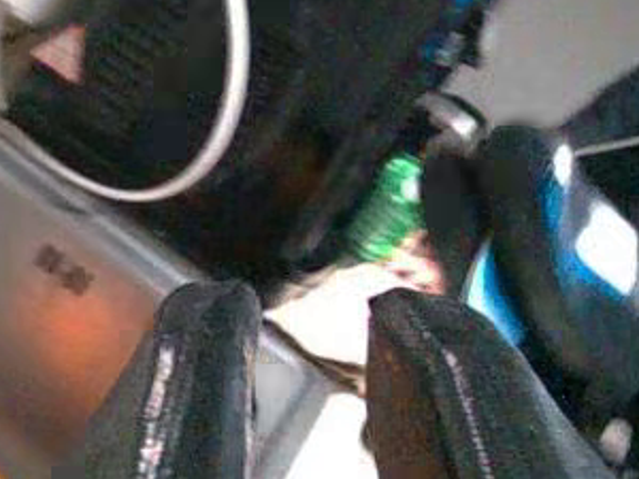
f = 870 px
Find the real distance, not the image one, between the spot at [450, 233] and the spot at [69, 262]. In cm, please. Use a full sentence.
The spot at [450, 233] and the spot at [69, 262] are 47.4cm apart.

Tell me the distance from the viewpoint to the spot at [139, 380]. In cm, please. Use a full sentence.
Looking through the camera, the spot at [139, 380] is about 7.5cm away.

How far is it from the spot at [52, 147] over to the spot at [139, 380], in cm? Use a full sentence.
The spot at [52, 147] and the spot at [139, 380] sit about 62.8cm from each other.

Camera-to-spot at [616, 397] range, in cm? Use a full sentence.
The camera is separated from the spot at [616, 397] by 17.8cm.

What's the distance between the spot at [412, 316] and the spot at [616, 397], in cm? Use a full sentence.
The spot at [412, 316] and the spot at [616, 397] are 10.5cm apart.

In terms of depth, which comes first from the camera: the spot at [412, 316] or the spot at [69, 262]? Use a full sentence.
Checking the spot at [412, 316] against the spot at [69, 262], the one with less depth is the spot at [412, 316].

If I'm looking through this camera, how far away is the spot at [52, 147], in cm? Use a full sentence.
The distance from the camera to the spot at [52, 147] is 66.5cm.

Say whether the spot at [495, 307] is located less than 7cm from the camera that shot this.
no

